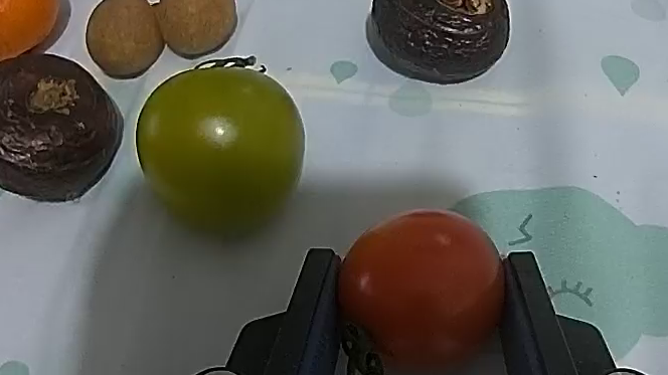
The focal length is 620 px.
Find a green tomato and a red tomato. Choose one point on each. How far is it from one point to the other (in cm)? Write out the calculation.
Green tomato: pixel (215, 132), depth ≈ 12.2 cm
Red tomato: pixel (423, 277), depth ≈ 10.5 cm
Gap in the image plane ≈ 4.9 cm
Depth gap = 12.2 - 10.5 = 1.7 cm
Straight-line distance = √(gap in the image plane² + depth gap²) = √(4.9² + 1.7²) = 5.2 cm
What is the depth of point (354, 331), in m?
0.11
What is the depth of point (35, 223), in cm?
14.1
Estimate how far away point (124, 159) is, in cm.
15.4
